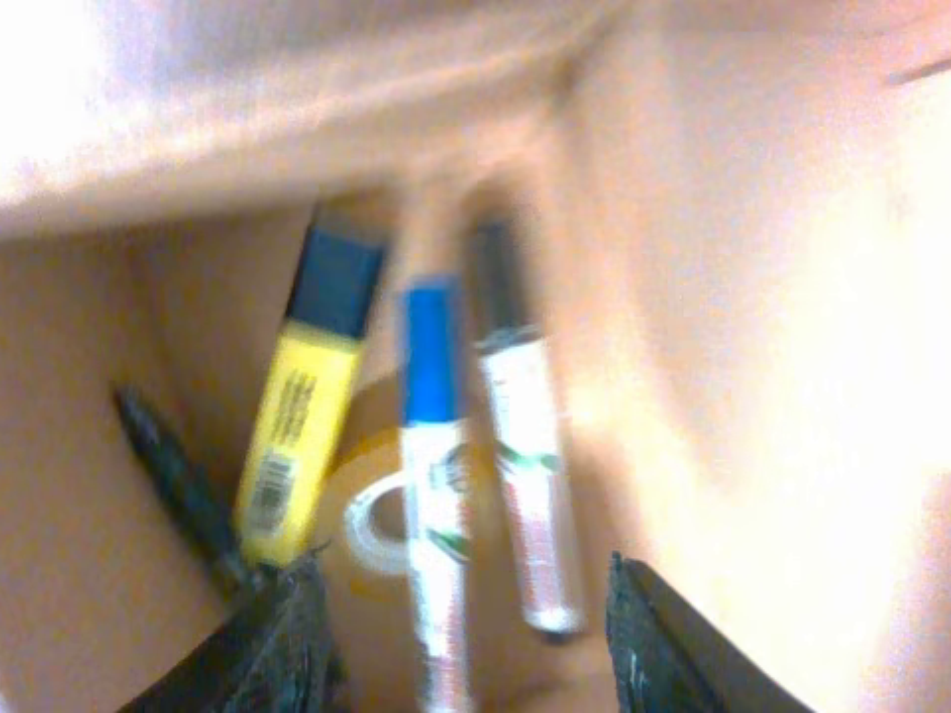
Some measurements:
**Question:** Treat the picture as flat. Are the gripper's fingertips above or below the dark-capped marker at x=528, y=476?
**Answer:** Below

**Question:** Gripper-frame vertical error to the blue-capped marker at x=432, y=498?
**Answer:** Down by 4.8 centimeters

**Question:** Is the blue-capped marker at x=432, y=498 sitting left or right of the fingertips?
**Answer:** left

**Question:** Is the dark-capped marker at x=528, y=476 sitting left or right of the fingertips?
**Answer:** right

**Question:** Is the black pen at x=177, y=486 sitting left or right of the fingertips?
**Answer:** left

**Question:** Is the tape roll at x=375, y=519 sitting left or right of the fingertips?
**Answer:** left

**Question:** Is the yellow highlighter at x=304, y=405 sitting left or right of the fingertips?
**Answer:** left

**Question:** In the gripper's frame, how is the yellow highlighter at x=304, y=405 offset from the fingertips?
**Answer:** Left by 5.2 centimeters, down by 2.6 centimeters, forward by 10.2 centimeters

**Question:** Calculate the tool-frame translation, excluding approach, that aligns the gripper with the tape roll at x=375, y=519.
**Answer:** Left by 3.2 centimeters, down by 6.7 centimeters

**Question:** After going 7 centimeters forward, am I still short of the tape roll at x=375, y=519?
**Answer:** Yes

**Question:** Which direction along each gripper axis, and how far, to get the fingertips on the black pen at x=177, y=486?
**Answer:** Left by 8.8 centimeters, down by 4.4 centimeters, forward by 8.5 centimeters

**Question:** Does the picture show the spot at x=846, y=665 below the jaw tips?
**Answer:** Yes

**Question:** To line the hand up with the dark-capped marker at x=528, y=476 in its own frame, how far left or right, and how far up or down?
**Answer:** Right by 1.8 centimeters, down by 5.2 centimeters

